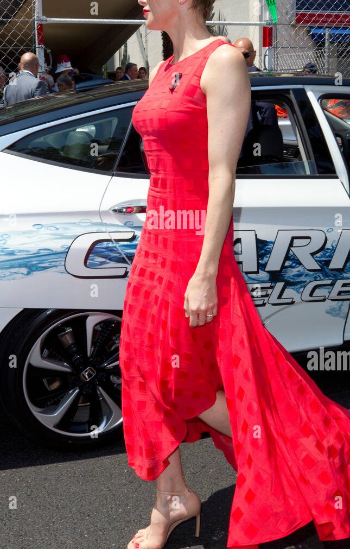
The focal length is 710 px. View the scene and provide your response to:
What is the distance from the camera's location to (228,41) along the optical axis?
206 cm

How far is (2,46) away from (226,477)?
6.20m

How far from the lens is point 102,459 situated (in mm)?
3005

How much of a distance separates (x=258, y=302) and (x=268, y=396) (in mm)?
994

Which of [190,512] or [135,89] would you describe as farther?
[135,89]

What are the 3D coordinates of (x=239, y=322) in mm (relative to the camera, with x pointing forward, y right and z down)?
(2069, 187, 140)

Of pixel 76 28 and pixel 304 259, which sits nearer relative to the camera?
pixel 304 259

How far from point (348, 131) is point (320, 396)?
292 centimetres

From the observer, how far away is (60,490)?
276cm

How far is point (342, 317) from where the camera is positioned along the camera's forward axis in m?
3.23

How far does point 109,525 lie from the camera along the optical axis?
2.54m

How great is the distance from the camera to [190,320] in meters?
1.99

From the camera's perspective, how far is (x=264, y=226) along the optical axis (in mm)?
3019

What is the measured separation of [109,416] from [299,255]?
1.07 m

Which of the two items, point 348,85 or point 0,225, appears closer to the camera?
point 0,225

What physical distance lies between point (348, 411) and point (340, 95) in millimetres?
1646

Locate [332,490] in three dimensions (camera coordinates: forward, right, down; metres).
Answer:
(2.07, 0.45, 0.62)

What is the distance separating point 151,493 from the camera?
274cm

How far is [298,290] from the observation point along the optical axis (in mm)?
3108

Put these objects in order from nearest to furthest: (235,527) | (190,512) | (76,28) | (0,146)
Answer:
(235,527), (190,512), (0,146), (76,28)

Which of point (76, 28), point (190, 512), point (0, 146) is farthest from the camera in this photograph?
point (76, 28)

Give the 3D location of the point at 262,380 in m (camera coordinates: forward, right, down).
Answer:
(2.10, 0.26, 0.31)

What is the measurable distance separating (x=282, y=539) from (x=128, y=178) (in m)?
1.50
